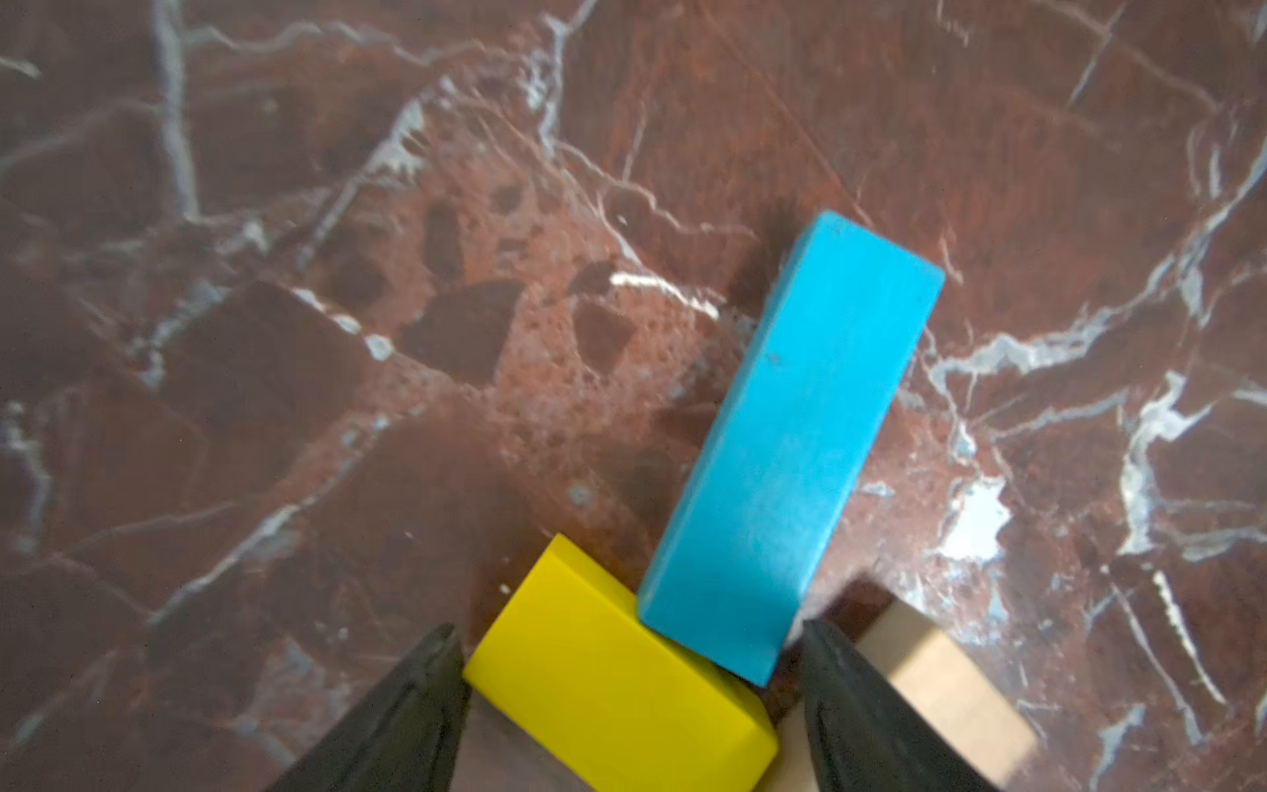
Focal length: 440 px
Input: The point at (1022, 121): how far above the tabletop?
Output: Its height is 0.0 cm.
